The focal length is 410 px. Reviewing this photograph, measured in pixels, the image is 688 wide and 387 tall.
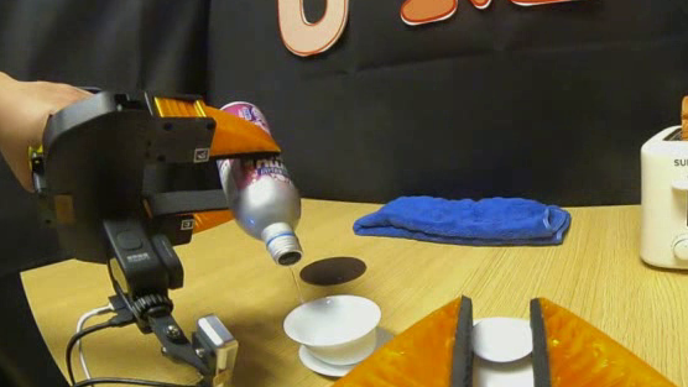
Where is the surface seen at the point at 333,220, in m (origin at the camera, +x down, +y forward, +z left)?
(0.062, 0.801, 0.023)

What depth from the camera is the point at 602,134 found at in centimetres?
49.3

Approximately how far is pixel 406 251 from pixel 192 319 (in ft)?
1.094

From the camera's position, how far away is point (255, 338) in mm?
404

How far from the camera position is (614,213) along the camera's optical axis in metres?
0.520

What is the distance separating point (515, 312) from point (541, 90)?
1.287 ft

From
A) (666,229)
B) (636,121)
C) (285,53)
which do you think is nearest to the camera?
(666,229)

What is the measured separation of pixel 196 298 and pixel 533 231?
19.21 inches

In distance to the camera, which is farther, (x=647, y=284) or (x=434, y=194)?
(x=434, y=194)

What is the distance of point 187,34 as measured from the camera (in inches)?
43.96

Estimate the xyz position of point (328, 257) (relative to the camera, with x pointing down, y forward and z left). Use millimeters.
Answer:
(112, 614, 28)

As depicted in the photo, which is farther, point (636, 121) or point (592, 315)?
point (636, 121)

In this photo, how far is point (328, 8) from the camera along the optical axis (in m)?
0.804

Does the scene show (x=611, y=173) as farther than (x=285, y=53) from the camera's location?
No

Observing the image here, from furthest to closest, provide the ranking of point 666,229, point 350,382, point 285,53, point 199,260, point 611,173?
point 285,53 → point 199,260 → point 611,173 → point 666,229 → point 350,382

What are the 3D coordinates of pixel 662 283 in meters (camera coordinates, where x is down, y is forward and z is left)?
(0.123, 0.298, -0.305)

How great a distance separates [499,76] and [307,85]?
47.7 cm

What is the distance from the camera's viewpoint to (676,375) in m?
0.183

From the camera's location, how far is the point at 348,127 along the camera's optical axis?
2.770ft

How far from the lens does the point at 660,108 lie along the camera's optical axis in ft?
1.348

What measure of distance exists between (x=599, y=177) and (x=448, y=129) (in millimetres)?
283

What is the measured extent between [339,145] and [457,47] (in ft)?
1.212

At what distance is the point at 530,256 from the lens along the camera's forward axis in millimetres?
470
